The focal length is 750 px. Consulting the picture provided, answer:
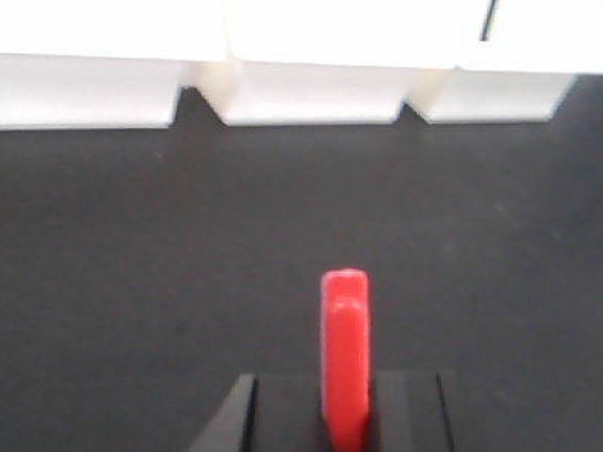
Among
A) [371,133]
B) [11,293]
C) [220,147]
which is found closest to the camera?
[11,293]

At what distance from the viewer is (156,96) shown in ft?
1.34

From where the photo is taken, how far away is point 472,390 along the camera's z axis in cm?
32.3

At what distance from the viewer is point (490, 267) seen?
402 millimetres

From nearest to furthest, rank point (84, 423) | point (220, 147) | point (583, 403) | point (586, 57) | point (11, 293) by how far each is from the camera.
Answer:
point (84, 423) < point (11, 293) < point (583, 403) < point (220, 147) < point (586, 57)

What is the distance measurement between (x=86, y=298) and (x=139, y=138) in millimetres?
132

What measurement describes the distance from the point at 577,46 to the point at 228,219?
0.34 m

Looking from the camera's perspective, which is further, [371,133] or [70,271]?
[371,133]

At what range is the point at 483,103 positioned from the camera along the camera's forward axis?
21.35 inches

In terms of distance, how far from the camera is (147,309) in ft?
1.01

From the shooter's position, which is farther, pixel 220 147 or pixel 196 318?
pixel 220 147

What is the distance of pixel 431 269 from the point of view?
0.39 m

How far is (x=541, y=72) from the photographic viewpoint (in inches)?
21.40

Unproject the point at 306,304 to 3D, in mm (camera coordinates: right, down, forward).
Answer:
(2, 35, 336)

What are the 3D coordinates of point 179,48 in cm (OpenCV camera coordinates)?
(-6.0, -8.8, 37.9)

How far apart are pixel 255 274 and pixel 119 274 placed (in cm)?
6.0

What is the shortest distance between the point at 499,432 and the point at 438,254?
0.391 ft

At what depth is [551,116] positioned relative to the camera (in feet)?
2.00

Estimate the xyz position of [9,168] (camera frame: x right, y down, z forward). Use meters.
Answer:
(-0.135, -0.026, 0.361)

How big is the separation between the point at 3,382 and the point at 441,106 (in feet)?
1.17

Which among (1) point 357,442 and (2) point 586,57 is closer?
(1) point 357,442

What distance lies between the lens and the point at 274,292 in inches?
13.30

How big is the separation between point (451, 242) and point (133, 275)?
0.18 m
